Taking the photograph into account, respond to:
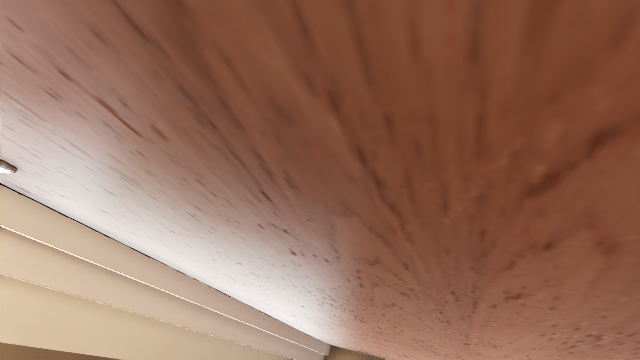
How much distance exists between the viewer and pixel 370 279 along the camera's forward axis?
0.736 ft

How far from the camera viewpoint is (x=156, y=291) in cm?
41.5

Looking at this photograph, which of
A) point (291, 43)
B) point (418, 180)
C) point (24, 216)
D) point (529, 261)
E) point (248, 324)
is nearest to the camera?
point (291, 43)

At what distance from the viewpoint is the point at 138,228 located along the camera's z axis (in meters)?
0.28

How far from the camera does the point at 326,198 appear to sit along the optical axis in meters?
0.13

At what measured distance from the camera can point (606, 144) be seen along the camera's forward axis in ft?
0.24

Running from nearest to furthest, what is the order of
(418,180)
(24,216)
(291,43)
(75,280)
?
(291,43) < (418,180) < (24,216) < (75,280)

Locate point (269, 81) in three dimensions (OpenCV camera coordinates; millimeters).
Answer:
(-13, -26, 84)

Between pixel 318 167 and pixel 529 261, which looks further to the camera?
pixel 529 261

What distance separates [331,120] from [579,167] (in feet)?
0.21

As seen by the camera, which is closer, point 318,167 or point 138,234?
point 318,167

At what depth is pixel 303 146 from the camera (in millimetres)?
106

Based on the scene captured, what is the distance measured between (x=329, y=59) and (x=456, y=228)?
8.8 centimetres

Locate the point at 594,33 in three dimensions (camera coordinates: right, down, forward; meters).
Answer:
(0.047, -0.025, 0.055)

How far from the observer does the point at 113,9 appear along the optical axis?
7.7 centimetres

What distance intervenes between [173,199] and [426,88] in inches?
6.38

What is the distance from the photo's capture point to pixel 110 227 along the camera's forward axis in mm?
307

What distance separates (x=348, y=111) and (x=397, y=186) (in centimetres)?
3.8

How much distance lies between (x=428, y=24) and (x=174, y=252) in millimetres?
338

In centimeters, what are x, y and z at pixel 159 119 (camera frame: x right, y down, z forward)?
(-5.8, -2.2, 11.5)

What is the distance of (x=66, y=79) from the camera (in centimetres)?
10.9

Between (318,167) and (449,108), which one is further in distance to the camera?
(318,167)

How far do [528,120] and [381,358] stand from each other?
97.2 centimetres
